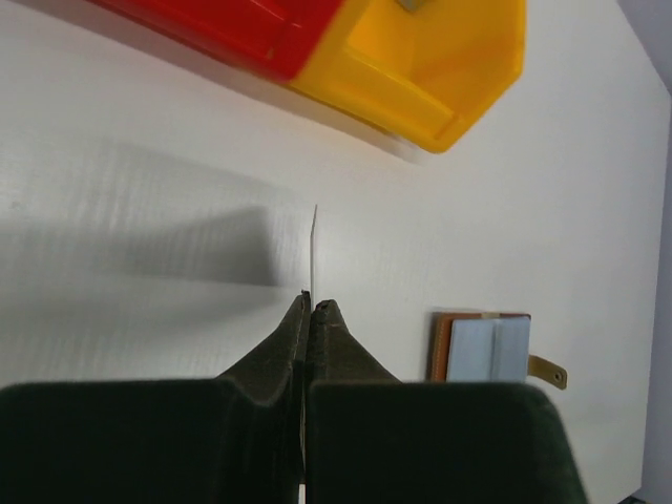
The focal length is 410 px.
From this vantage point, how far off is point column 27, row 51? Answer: ~152 millimetres
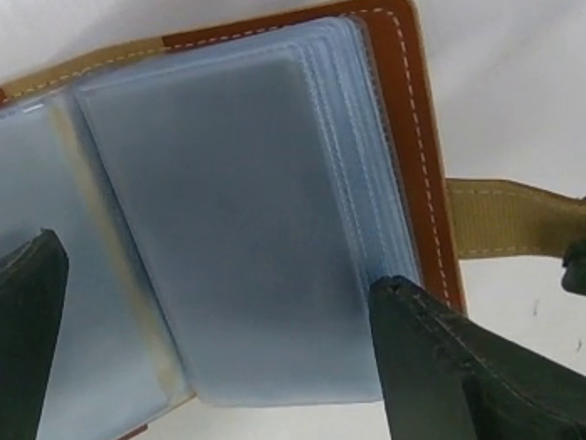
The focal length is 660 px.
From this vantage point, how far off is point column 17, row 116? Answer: ~143 millimetres
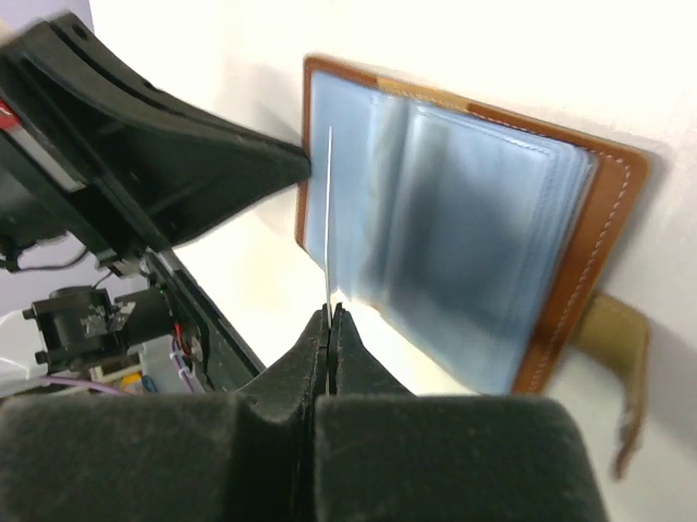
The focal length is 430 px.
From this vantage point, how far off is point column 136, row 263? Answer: ~197 millimetres
